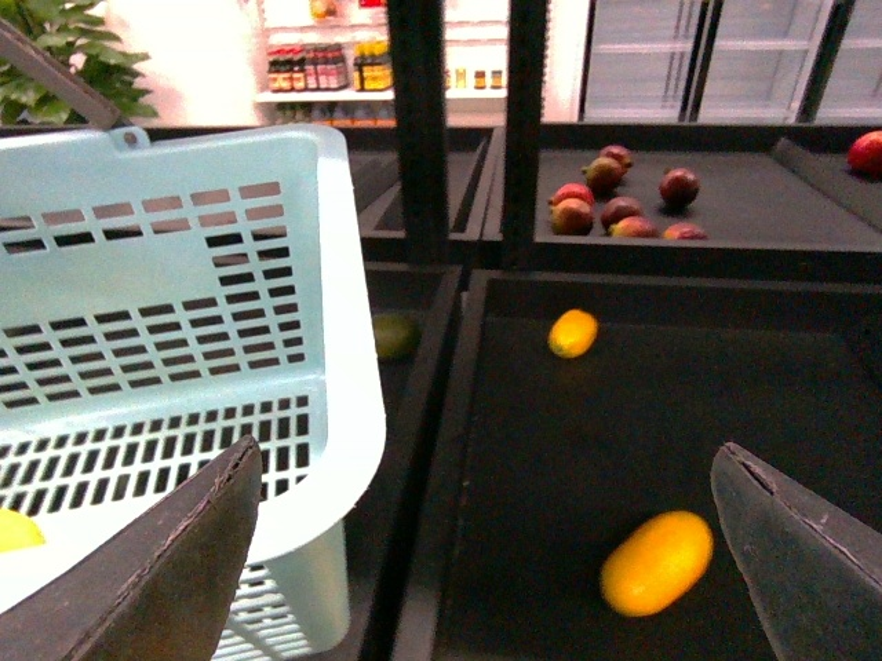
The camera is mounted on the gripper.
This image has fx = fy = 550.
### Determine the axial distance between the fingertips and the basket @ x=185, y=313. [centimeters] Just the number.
27.4

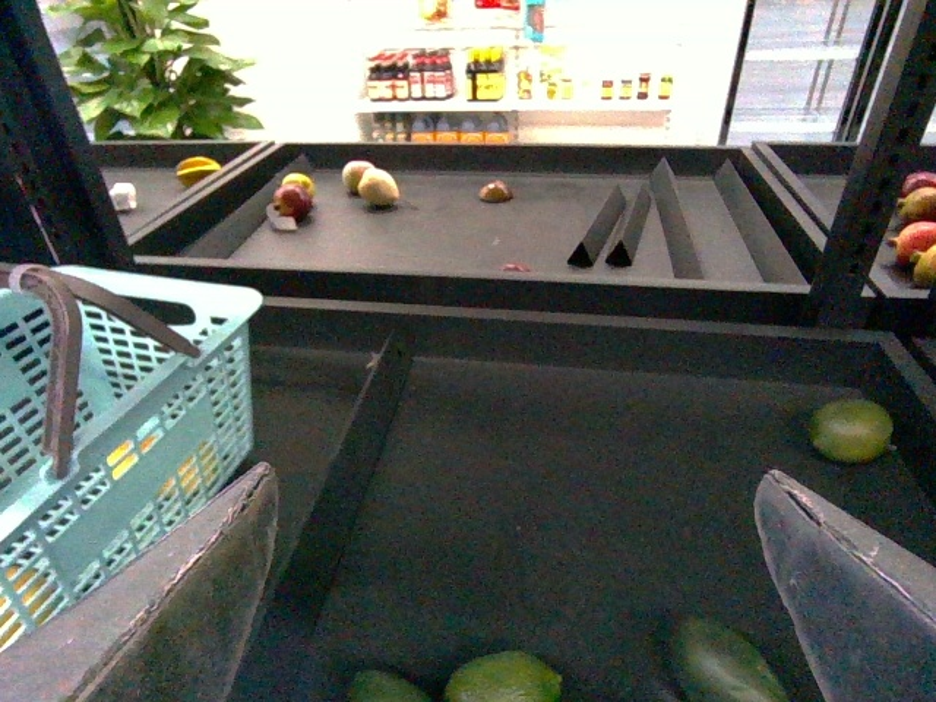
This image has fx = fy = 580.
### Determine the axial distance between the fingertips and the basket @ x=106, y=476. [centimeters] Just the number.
21.4

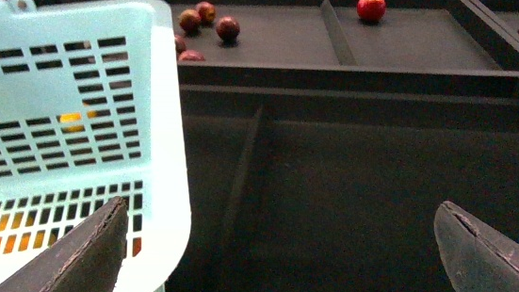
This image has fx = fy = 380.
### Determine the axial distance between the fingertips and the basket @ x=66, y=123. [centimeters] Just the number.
26.3

